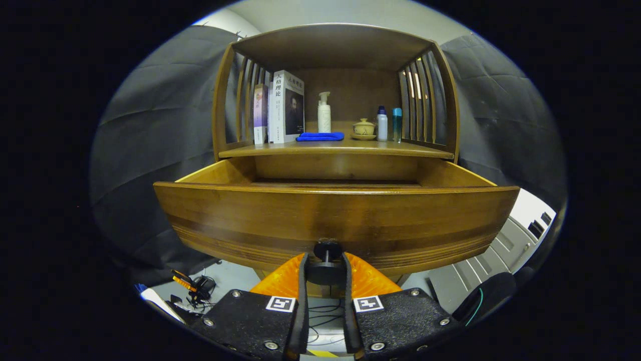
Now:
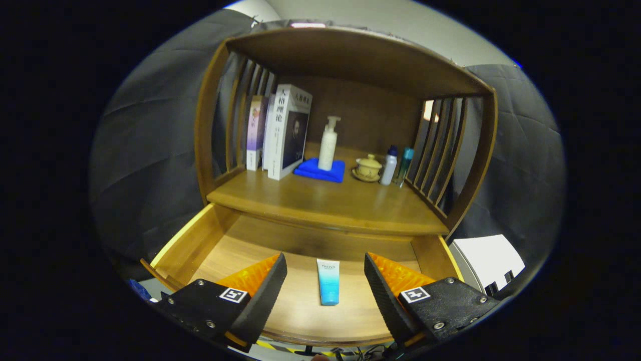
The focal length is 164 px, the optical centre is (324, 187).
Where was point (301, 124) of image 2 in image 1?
[298, 102]
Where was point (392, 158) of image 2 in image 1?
[383, 116]
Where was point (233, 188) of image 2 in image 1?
[244, 149]
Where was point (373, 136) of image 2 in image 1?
[363, 107]
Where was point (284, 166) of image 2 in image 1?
[287, 133]
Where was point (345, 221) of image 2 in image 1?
[345, 149]
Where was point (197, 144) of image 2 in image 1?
[214, 109]
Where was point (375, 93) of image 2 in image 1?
[355, 73]
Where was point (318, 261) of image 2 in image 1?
hidden
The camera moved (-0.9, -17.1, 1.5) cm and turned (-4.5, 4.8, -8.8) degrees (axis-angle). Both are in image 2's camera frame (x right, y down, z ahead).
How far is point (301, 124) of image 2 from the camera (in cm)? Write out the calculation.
Match in image 1: (298, 102)
Lens distortion: too large to triangulate
Estimated depth ≈ 43.3 cm
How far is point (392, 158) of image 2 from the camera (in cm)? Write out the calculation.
Match in image 1: (383, 116)
Lens distortion: too large to triangulate
Estimated depth ≈ 44.1 cm
